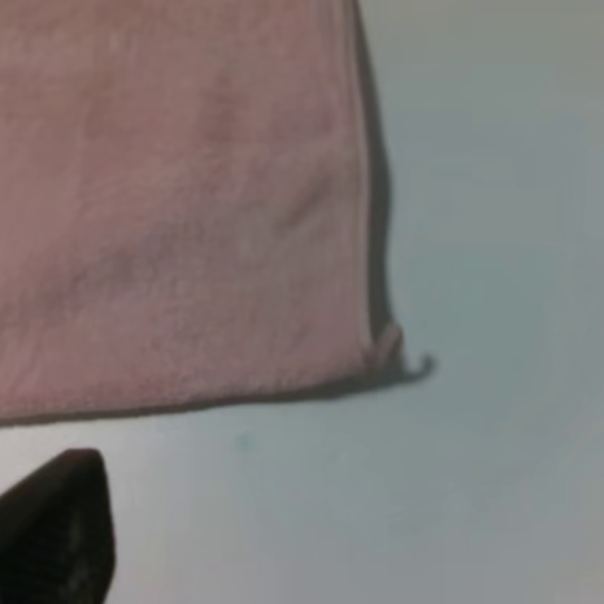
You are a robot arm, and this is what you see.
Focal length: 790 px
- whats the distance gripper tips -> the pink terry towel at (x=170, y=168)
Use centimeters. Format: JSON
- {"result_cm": 36.4}
